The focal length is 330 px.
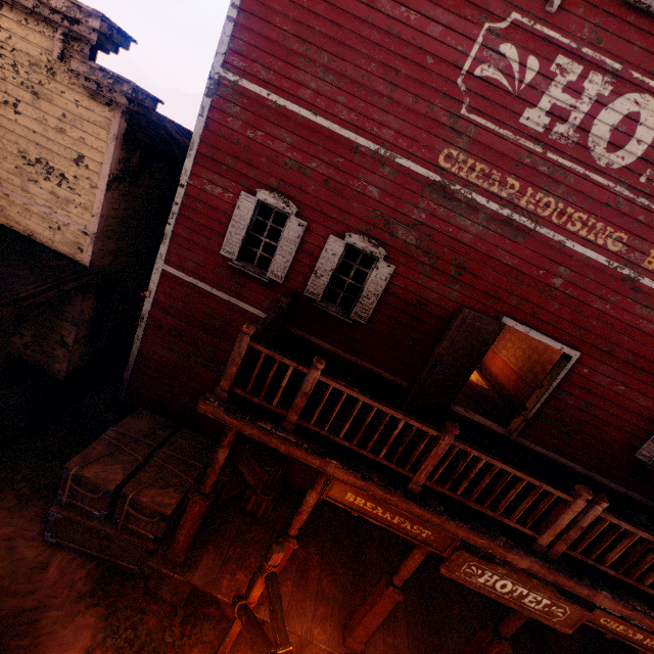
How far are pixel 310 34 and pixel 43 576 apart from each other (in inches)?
422

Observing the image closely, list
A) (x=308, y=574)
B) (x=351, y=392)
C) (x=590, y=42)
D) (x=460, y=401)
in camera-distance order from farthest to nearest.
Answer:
(x=460, y=401)
(x=308, y=574)
(x=590, y=42)
(x=351, y=392)

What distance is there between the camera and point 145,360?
26.6 ft

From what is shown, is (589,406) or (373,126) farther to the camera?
(589,406)

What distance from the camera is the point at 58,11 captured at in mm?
5918

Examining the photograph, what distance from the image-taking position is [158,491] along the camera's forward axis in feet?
20.2

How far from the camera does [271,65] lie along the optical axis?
6004 millimetres

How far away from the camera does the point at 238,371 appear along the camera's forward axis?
4406 millimetres

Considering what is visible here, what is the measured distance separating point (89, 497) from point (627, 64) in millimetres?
11935

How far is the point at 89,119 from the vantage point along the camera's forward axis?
656cm

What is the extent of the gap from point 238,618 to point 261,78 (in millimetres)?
9046

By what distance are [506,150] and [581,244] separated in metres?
2.28

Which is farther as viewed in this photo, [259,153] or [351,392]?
[259,153]

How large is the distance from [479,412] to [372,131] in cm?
669

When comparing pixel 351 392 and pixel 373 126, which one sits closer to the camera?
pixel 351 392

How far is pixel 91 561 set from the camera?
627 cm

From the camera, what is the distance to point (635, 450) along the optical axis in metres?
7.15

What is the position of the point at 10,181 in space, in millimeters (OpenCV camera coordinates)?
(-6903, -3178, 7137)

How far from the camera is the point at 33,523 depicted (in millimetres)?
6387

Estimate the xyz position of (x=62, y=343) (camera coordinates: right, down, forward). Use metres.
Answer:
(-6.58, 0.42, 8.14)

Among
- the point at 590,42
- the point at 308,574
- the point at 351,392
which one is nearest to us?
the point at 351,392

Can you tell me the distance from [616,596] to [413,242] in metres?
6.08

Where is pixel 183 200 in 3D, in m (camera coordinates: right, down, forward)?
(-3.02, -2.66, 6.88)
